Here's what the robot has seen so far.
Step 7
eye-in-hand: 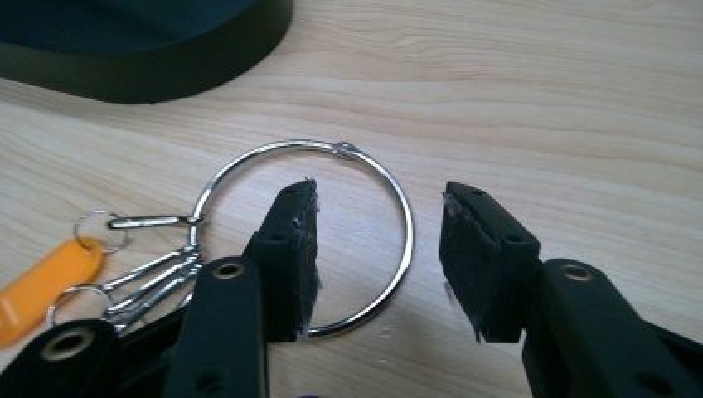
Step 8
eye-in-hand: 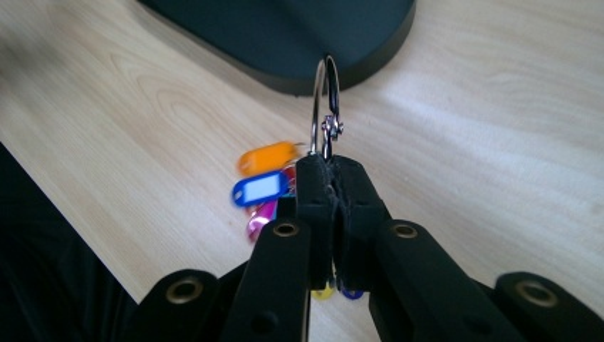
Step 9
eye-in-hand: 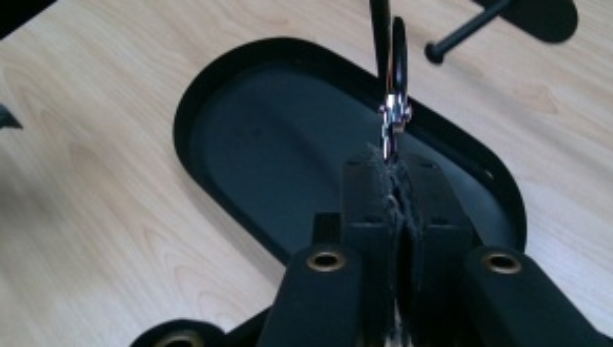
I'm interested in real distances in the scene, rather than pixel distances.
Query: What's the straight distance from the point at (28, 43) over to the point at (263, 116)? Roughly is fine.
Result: It's about 30 cm.
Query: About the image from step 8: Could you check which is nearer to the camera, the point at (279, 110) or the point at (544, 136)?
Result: The point at (544, 136) is closer.
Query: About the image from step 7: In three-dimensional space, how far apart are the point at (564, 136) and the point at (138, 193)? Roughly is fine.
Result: Estimated: 20 cm.
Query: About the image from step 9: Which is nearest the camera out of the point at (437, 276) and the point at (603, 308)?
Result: The point at (437, 276) is nearer.
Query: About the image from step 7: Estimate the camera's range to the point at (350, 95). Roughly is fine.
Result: I'd say 19 cm.
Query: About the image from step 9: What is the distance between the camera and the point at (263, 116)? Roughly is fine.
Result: That's 40 cm.
